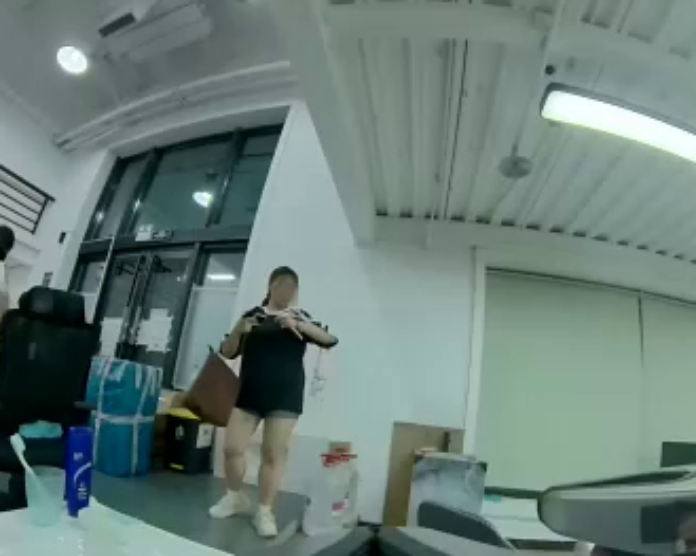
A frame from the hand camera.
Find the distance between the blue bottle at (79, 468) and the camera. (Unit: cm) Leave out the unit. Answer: 43
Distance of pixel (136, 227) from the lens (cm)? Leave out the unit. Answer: 439
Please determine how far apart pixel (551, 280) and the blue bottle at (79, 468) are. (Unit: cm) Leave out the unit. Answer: 345
